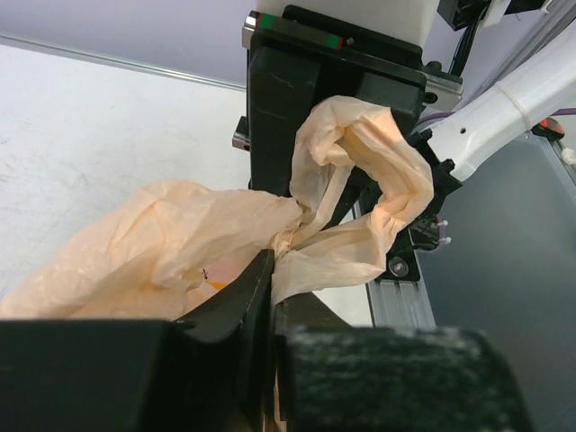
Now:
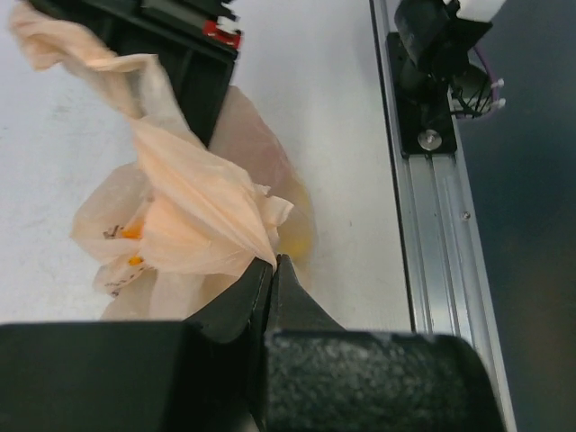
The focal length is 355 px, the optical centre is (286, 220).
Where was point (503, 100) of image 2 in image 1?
[449, 238]
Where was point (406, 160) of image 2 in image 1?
[378, 283]
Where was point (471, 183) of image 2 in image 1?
[433, 311]
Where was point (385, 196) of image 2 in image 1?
[363, 320]
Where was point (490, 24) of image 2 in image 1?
[461, 185]
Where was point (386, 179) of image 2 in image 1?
[362, 302]
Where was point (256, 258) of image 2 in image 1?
on the gripper
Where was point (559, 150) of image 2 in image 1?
[492, 287]
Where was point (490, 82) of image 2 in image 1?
[437, 222]
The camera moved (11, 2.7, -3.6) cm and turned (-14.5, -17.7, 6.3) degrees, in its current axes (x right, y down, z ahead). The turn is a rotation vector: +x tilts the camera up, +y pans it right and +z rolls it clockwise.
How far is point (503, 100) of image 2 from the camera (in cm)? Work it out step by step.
Match in image 1: (449, 238)
Lens distortion: small
With the camera's turn undone = (449, 238) rotated by (14.5, 17.7, -6.3) degrees = (614, 110)
Shift in x = 614 - 503 = 111 px
Pixels from centre = 614 - 286 = 328 px
Depth = (focal length * move right - pixels from centre * move ahead) / shift = (355 * 11 - 328 * (-3.6)) / 111 = (3905 - (-1180.8)) / 111 = 5085.8 / 111 = 45.8 cm
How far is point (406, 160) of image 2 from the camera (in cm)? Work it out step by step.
Match in image 1: (378, 283)
Lens distortion: small
With the camera's turn undone = (378, 283) rotated by (14.5, 17.7, -6.3) degrees = (511, 176)
Shift in x = 511 - 406 = 105 px
Pixels from centre = 511 - 286 = 225 px
Depth = (focal length * move right - pixels from centre * move ahead) / shift = (355 * 11 - 225 * (-3.6)) / 105 = (3905 - (-810)) / 105 = 4715 / 105 = 44.9 cm
